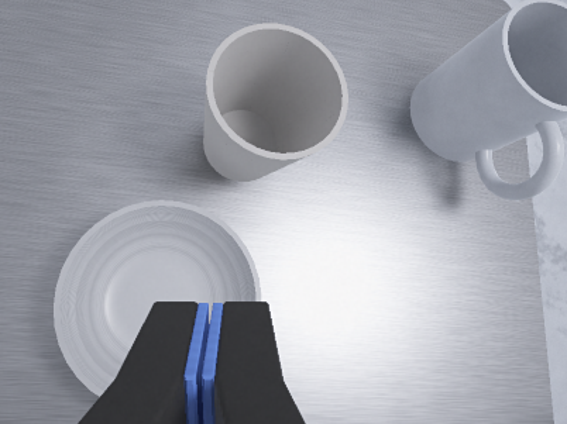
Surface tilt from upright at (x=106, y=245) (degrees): 40
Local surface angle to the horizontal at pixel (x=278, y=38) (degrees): 83
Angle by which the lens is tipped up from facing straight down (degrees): 19
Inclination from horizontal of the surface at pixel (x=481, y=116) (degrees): 90
